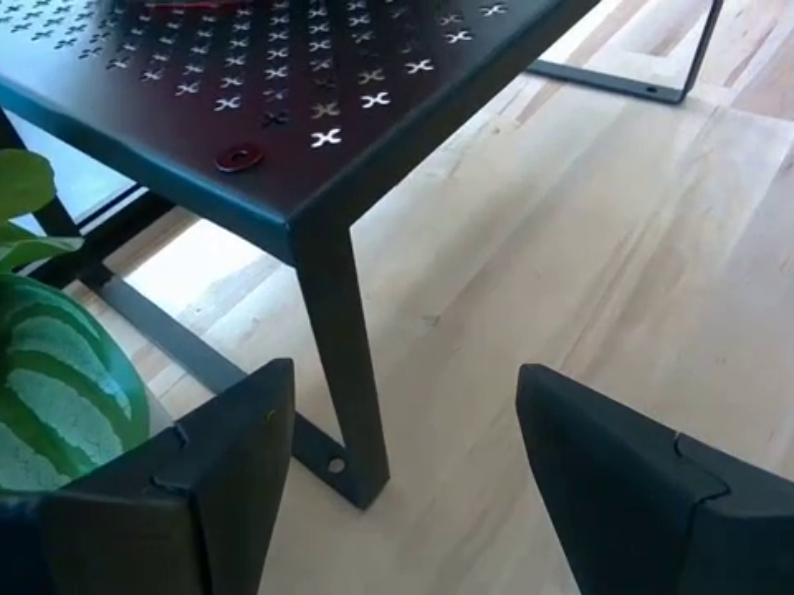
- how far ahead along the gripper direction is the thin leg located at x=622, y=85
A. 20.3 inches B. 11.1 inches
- B
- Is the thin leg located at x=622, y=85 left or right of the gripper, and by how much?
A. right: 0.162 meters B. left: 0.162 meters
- A
